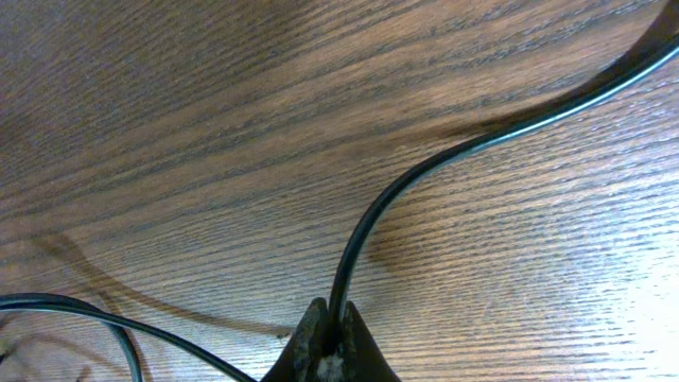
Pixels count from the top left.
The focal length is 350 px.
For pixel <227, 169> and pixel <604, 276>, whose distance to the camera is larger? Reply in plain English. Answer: Given pixel <227, 169> and pixel <604, 276>, the farther one from the lens is pixel <227, 169>.
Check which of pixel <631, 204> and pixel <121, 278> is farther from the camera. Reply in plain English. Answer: Comparing how far pixel <631, 204> and pixel <121, 278> are from the camera, the farther is pixel <121, 278>.
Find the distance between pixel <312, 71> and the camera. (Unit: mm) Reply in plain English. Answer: Seen from the camera, pixel <312, 71> lies at a depth of 101 millimeters.
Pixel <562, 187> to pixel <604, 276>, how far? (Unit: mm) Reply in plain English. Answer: The 3D distance between pixel <562, 187> and pixel <604, 276> comes to 25 millimeters.
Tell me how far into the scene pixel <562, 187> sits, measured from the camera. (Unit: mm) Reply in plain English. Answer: In camera coordinates, pixel <562, 187> has a depth of 85 millimeters.
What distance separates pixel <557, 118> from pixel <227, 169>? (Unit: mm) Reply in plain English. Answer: The distance separating pixel <557, 118> and pixel <227, 169> is roughly 98 millimeters.
